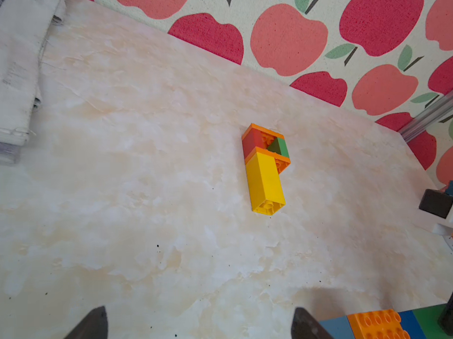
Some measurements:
[INFO] lateral gap from the jaws to the yellow brick at (261, 170): Right: 8.7 centimetres
[INFO] gripper lateral delta to the green brick at (425, 315): Right: 26.7 centimetres
[INFO] the green brick at (425, 315) offset from fingertips along pointing direction: 12.8 centimetres
